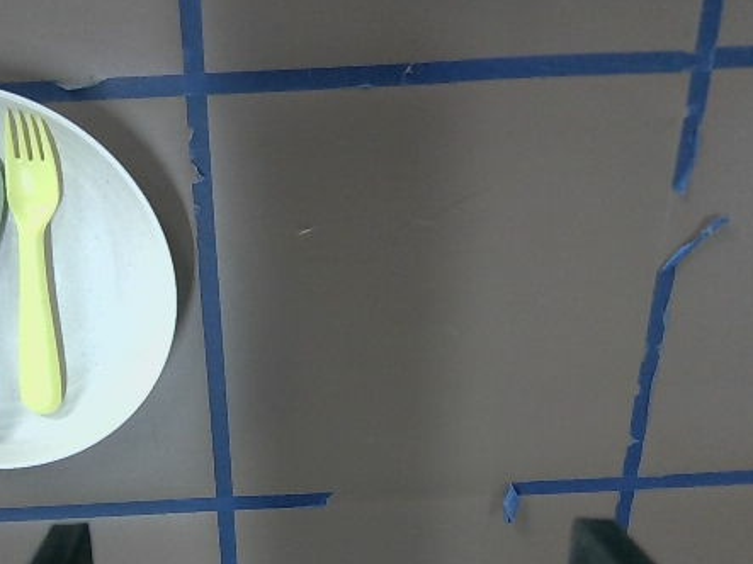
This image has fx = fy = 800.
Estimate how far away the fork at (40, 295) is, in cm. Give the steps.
Real span: about 15.3 cm
Endpoints: (28, 114), (48, 413)
Apparent span = sqrt((48 - 28)^2 + (413 - 114)^2) = 300 px
Distance = focal length * real span / apparent span = 800 * 15.3 / 300 = 40.8 cm
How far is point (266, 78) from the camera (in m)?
0.372
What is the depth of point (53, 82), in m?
0.371
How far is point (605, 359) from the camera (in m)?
0.434
